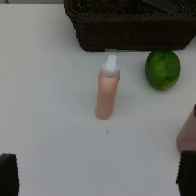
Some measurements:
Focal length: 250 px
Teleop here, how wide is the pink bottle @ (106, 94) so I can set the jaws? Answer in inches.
About 1.1 in.
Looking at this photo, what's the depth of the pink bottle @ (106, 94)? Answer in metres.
Roughly 0.367 m.
